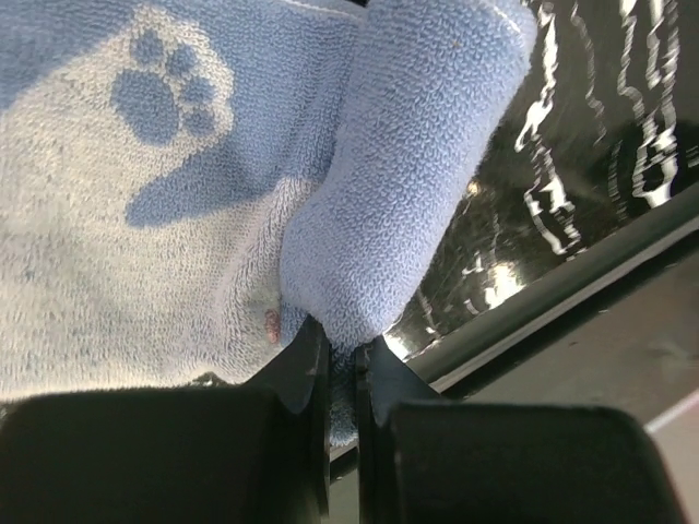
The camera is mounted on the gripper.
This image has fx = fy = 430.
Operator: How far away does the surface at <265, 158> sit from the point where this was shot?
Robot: 15.1 cm
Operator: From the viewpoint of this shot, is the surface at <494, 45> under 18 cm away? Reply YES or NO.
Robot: YES
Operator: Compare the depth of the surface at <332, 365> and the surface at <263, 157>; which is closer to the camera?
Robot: The surface at <332, 365>
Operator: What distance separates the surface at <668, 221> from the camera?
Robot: 22.9 cm
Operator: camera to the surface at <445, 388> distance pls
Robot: 8.0 cm
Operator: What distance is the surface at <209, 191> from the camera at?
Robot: 15.2 cm
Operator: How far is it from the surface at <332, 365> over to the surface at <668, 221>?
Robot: 21.6 cm
